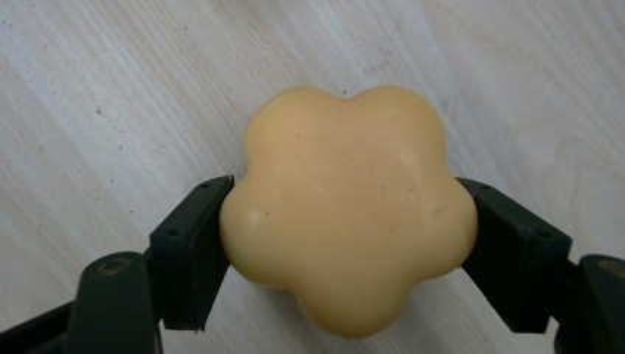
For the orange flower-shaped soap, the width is 5.8 centimetres.
